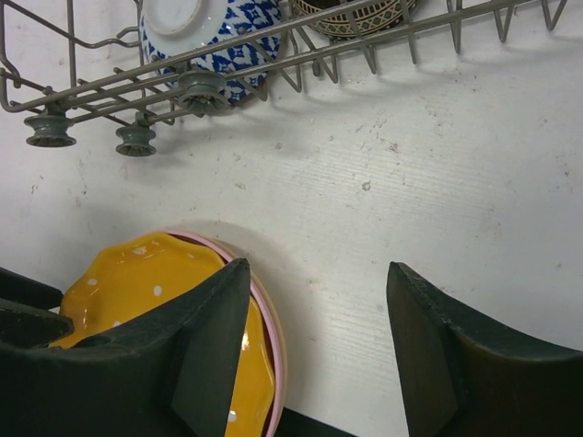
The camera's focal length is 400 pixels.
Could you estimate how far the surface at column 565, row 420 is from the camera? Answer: Depth: 4.3cm.
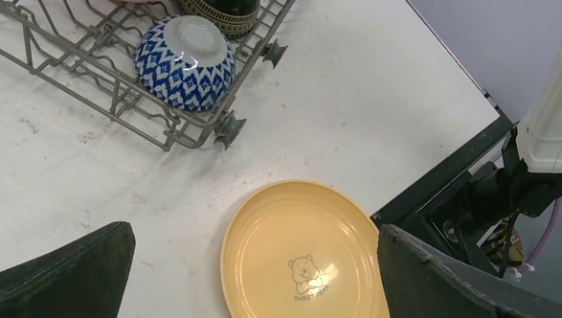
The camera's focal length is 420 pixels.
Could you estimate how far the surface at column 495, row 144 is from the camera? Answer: Depth: 70.5cm.
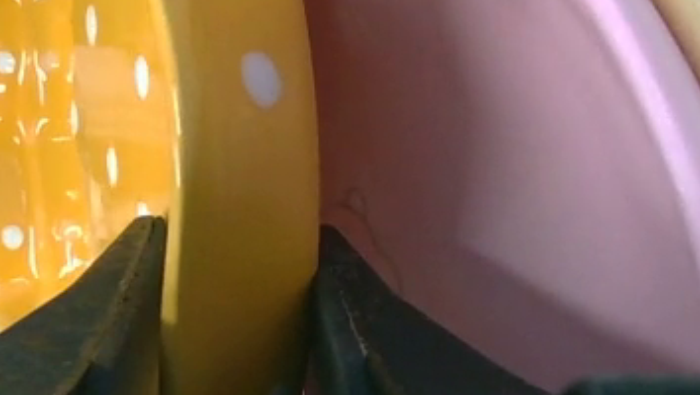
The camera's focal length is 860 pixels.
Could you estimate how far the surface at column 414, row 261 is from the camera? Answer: Depth: 17.0cm.
